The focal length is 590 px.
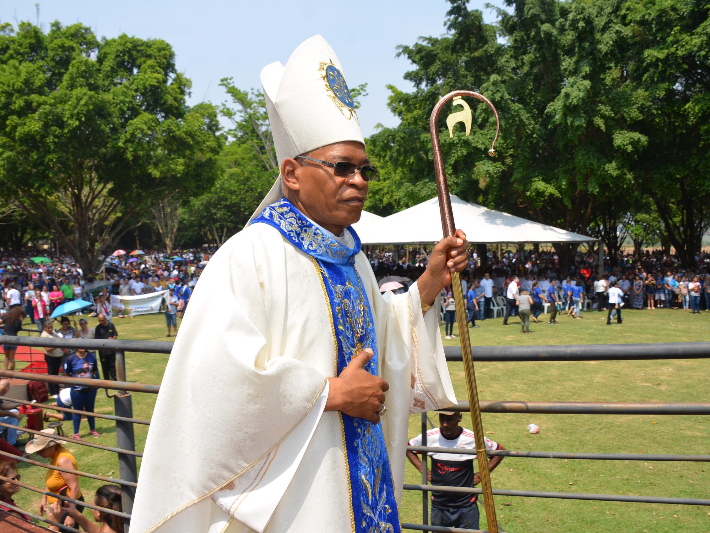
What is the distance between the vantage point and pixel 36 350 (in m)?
13.4

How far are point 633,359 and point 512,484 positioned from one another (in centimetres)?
426

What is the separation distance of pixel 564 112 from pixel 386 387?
1899cm

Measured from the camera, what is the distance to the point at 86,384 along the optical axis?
278 centimetres

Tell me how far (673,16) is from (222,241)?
39.6m

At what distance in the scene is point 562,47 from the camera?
1938cm

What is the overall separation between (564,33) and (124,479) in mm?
20289

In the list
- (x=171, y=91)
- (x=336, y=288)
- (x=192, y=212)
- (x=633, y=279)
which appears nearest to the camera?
(x=336, y=288)

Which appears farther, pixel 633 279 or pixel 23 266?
pixel 23 266

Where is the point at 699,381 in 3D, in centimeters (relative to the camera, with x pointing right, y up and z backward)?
(584, -195, -1002)

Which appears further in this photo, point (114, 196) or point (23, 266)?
point (23, 266)

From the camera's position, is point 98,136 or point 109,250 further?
point 109,250

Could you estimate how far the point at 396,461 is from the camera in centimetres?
201

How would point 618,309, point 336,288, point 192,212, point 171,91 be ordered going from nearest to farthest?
point 336,288 < point 618,309 < point 171,91 < point 192,212

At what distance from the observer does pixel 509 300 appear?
1745 cm

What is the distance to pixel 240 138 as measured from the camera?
51.0m

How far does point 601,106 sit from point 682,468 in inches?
604

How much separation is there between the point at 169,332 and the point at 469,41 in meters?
14.8

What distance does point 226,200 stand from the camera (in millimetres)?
47167

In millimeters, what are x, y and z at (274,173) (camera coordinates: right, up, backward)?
(-6006, 6906, -44119)

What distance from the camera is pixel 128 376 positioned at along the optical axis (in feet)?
37.7

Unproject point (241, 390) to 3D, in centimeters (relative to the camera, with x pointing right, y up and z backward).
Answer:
(-30, -33, -156)

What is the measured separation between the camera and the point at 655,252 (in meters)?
44.4
